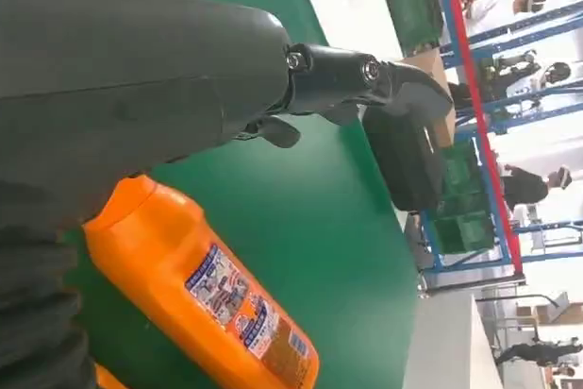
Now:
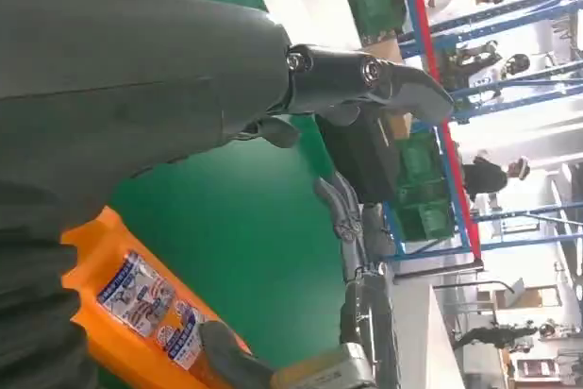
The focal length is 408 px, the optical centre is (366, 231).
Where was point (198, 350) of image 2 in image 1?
[270, 341]
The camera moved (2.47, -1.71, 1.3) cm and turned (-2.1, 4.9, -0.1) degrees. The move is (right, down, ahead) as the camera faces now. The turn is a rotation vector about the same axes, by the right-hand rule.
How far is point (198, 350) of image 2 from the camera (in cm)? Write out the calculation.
Match in image 1: (270, 341)
Lens distortion: small
With the camera's turn undone = (270, 341) rotated by (2.1, -4.9, 0.1) degrees = (233, 327)
Parallax in x = 233 − 198 = 35 px
Pixels from centre = 233 − 366 = -133 px
Depth = (focal length × move right − pixels from centre × move ahead) / parallax = (408 × 2.47 − (-133) × 1.3) / 35 = (1007.76 − (-172.9)) / 35 = 1180.66 / 35 = 33.7 cm
